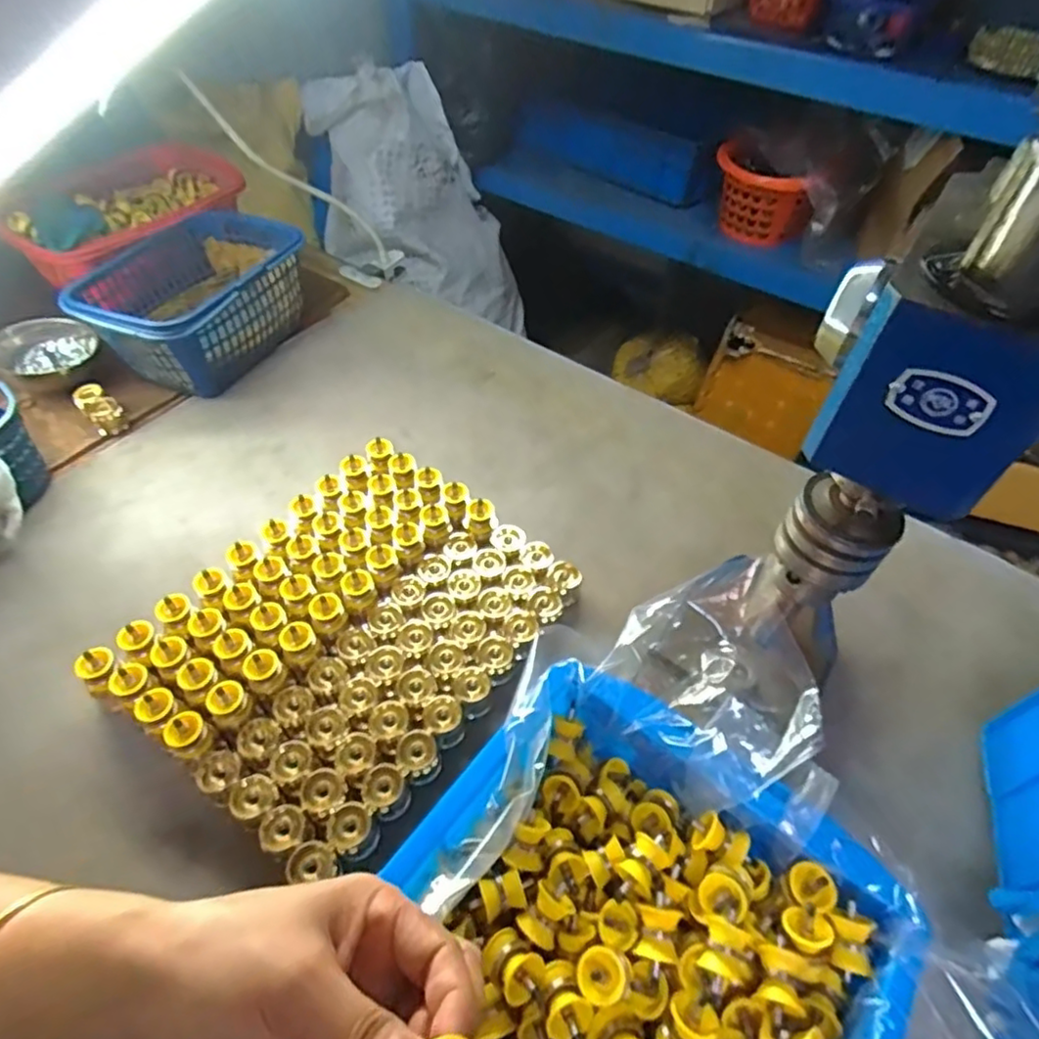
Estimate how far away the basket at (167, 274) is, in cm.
76.7
